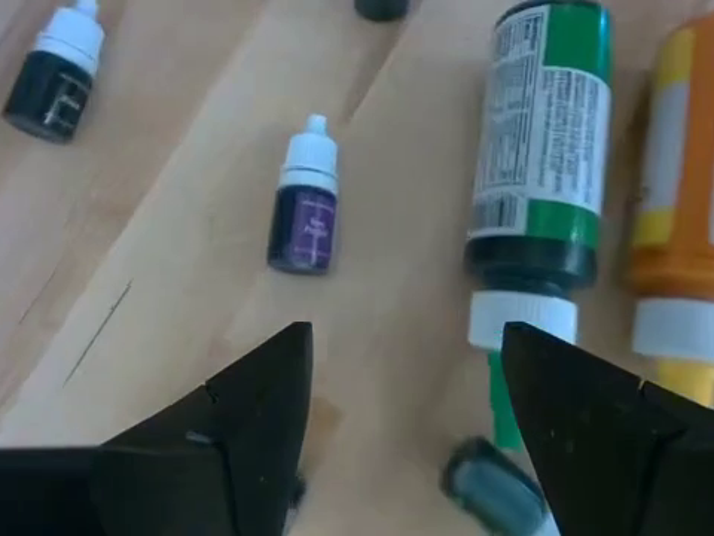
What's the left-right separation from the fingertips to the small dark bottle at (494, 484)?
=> 0.02 m to the right
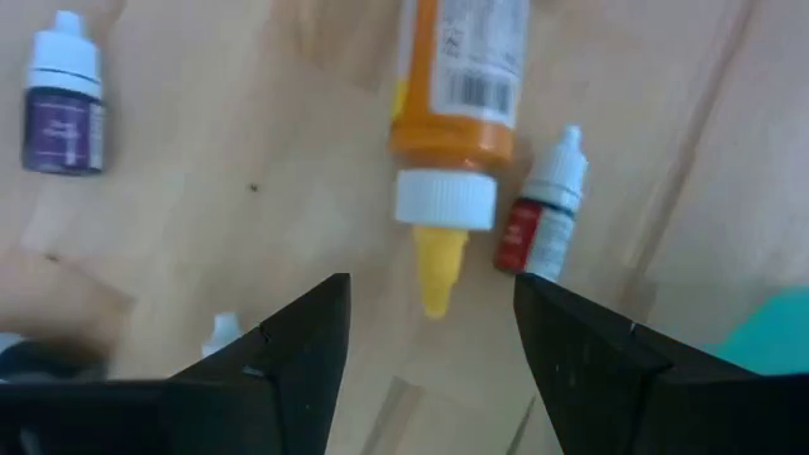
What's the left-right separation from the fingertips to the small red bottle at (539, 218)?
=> 0.03 m to the right
